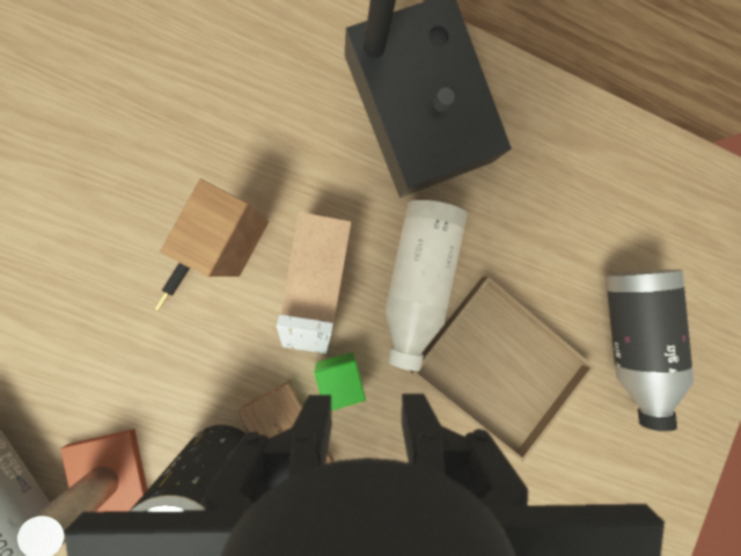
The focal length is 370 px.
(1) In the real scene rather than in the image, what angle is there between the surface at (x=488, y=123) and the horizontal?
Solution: 0 deg
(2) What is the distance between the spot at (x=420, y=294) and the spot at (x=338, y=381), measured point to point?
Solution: 10.3 centimetres
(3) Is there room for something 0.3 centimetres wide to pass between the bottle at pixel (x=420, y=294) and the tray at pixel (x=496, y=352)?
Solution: yes
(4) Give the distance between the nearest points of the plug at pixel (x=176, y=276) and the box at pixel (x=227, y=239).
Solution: 0.6 centimetres
